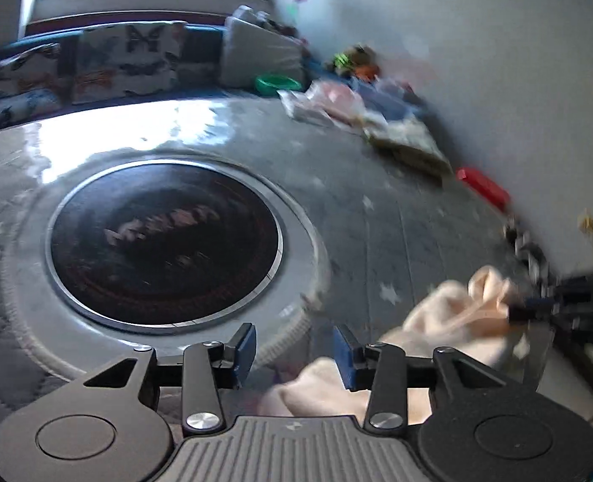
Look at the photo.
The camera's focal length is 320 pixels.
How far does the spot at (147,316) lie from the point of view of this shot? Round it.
21 cm.

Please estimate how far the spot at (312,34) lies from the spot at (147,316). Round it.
255 cm.

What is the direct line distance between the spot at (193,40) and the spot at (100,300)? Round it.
189 cm.

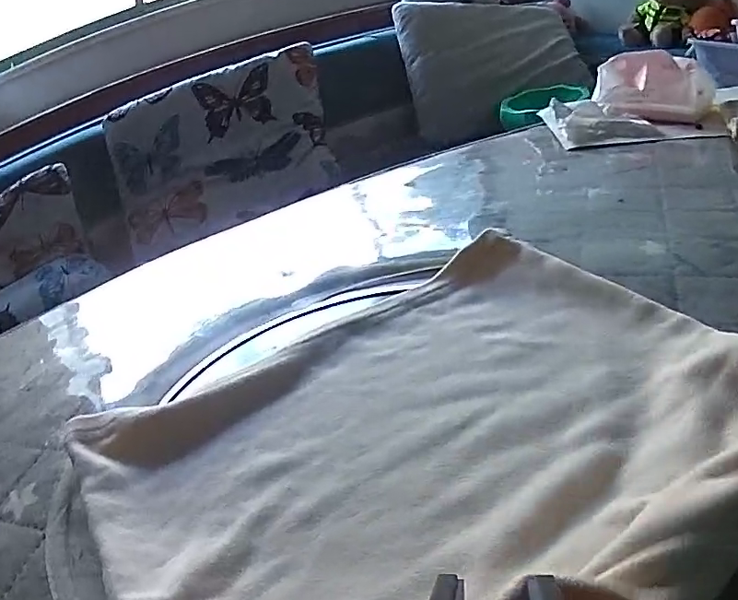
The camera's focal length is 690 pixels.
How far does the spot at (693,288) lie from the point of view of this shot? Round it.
34 cm.

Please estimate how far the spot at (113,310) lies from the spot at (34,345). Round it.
7 cm.

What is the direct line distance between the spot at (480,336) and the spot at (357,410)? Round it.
8 cm.

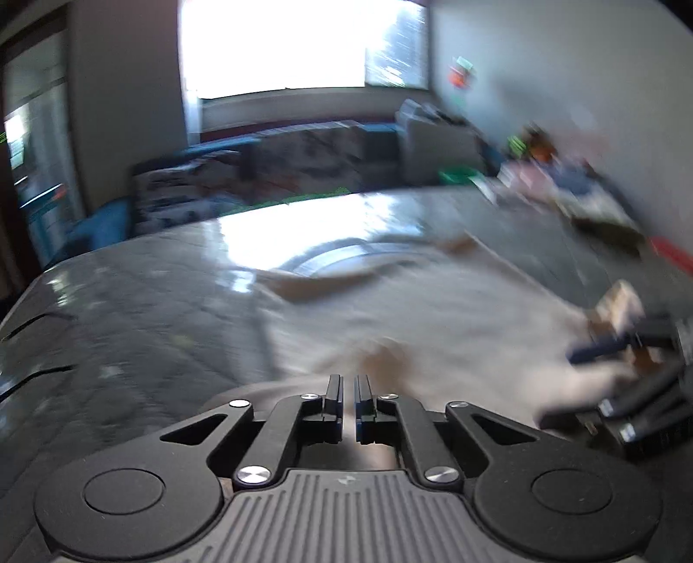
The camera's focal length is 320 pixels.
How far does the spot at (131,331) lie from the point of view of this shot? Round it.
27 cm.

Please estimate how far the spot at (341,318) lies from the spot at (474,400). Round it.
13 cm.

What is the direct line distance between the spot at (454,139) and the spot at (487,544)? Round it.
224 cm.

